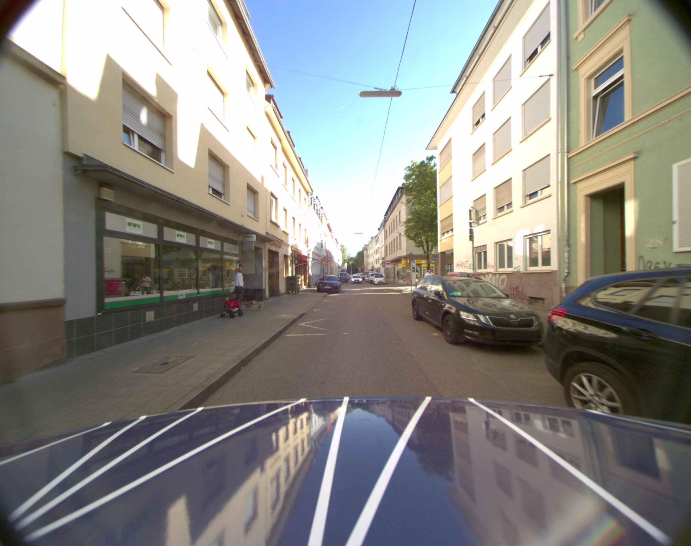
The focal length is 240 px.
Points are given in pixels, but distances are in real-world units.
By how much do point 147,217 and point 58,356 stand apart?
3241mm

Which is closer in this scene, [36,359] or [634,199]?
[36,359]

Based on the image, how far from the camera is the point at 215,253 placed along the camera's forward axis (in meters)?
8.51

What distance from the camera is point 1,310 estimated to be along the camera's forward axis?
3307 mm

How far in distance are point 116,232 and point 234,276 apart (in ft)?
13.7

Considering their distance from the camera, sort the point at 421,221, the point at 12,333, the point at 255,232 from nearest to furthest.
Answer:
the point at 12,333 → the point at 255,232 → the point at 421,221

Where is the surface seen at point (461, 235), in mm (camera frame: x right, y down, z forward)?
(7212, -2494, 15220)

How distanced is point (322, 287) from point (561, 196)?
15062 millimetres

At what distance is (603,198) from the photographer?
714cm

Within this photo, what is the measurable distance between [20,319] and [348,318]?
7.21 metres

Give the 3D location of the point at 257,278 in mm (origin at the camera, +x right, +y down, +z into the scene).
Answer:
(-4788, 141, 12939)

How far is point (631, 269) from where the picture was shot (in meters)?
5.95

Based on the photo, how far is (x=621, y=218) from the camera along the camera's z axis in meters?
7.33

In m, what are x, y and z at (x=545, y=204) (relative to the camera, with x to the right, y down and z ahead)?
(7.02, -2.51, 8.58)

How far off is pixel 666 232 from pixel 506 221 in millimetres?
5710

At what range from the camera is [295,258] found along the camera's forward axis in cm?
1875

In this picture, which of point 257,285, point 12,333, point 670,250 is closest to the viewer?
point 12,333

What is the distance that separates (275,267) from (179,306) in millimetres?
9272

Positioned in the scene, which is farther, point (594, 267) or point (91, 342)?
point (594, 267)

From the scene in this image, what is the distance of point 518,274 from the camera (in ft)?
33.0

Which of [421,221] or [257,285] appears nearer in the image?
[257,285]

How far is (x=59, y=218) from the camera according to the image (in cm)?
399

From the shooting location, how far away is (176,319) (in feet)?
21.7
